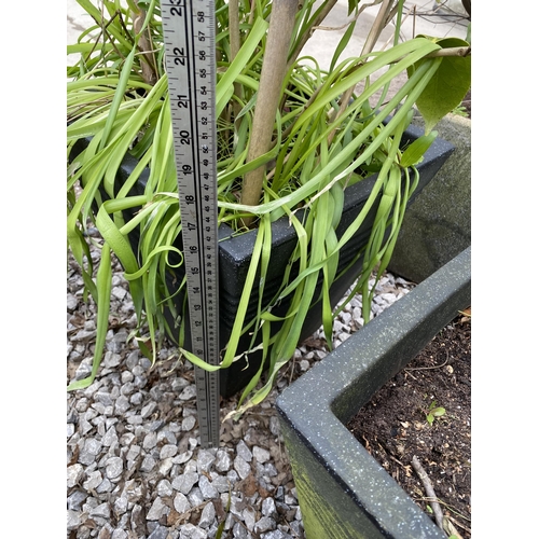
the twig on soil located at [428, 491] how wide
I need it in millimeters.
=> 10 mm
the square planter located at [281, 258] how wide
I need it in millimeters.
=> 416 mm
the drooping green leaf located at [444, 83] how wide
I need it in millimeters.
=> 73 mm
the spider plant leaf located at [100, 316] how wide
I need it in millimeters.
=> 13 mm
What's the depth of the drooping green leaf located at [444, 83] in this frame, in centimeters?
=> 83.0 cm
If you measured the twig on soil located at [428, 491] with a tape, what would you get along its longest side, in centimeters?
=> 9.9 cm
